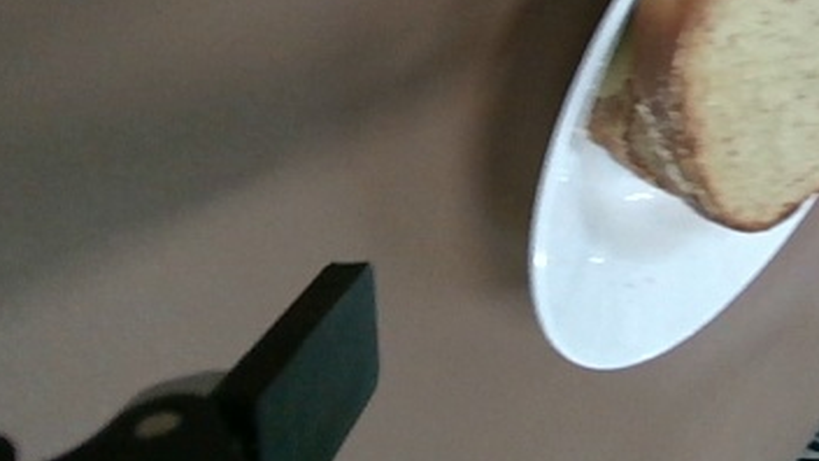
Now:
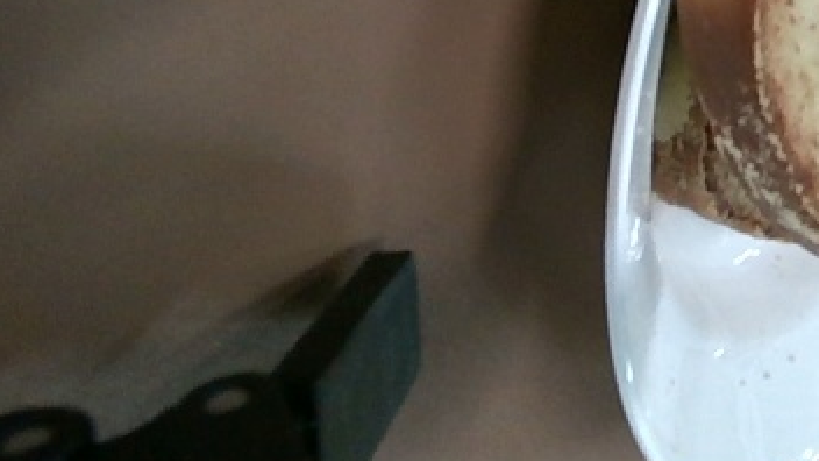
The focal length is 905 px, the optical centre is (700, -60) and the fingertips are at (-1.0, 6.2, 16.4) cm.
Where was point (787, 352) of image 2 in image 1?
[650, 276]
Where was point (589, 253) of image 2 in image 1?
[533, 162]
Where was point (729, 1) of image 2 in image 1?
[668, 18]
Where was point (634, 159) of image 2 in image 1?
[580, 105]
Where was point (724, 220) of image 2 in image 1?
[628, 165]
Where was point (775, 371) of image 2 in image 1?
[638, 285]
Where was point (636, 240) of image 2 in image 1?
[565, 163]
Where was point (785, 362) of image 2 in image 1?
[646, 281]
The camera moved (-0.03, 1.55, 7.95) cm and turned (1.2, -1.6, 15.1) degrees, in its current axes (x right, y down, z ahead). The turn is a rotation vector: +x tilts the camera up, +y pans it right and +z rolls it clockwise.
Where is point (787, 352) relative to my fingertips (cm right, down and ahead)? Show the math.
Same point in image 1: (650, 276)
Lens distortion: small
Without the rotation = (650, 276) rotated by (-1.2, 1.6, -15.1) degrees = (767, 296)
Shift in y = 296 − 352 = -56 px
Pixels from centre = 296 − (-60) = 356 px
Depth = (focal length × move down − pixels from centre × move ahead) / shift = (905 × 1.55 − 356 × 7.95) / (-56) = (1402.75 − 2830.2) / (-56) = -1427.45 / (-56) = 25.5 cm
Right of the camera = (x − centre x) × depth / focal length = (787 − 700) × 25.5 / 905 = 2.5 cm
Down from the camera = (y − centre y) × depth / focal length = (352 − (-60)) × 25.5 / 905 = 11.6 cm
Offset = (right, down, depth) − fingertips = (2.5, 11.6, 25.5) − (-1.0, 6.2, 16.4) = (3.5, 5.4, 9.1) cm
Would the fingertips close on that exact spot? no
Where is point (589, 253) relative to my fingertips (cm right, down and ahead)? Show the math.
Same point in image 1: (533, 162)
Lens distortion: small
Without the rotation = (533, 162) rotated by (-1.2, 1.6, -15.1) degrees = (624, 214)
Shift in y = 214 − 253 = -39 px
Pixels from centre = 214 − (-60) = 274 px
Depth = (focal length × move down − pixels from centre × move ahead) / shift = (905 × 1.55 − 274 × 7.95) / (-39) = (1402.75 − 2178.3) / (-39) = -775.55 / (-39) = 19.9 cm
Right of the camera = (x − centre x) × depth / focal length = (589 − 700) × 19.9 / 905 = -2.4 cm
Down from the camera = (y − centre y) × depth / focal length = (253 − (-60)) × 19.9 / 905 = 6.9 cm
Offset = (right, down, depth) − fingertips = (-2.4, 6.9, 19.9) − (-1.0, 6.2, 16.4) = (-1.4, 0.7, 3.5) cm
Would the fingertips close on that exact spot? no
